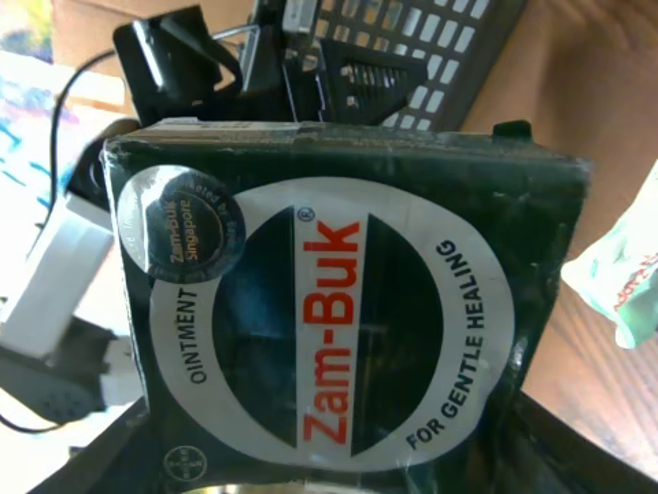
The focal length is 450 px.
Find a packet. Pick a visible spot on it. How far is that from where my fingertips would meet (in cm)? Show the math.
Where the fingertips would meet: at (307, 408), depth ~ 9.5 cm
Packet: at (344, 251), depth ~ 6.2 cm
Ahead = object depth - fingertip depth = 6.2 - 9.5 = -3.3 cm
Right of the fingertips ~ 0.5 cm
Down from the fingertips ~ -3.4 cm
Total distance = sqrt(ahead**2 + right**2 + down**2) = sqrt((-3.3)**2 + 0.5**2 + (-3.4)**2) = 4.8 cm
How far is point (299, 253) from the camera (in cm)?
6.3
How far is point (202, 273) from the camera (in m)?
0.064
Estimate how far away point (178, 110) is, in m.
0.341
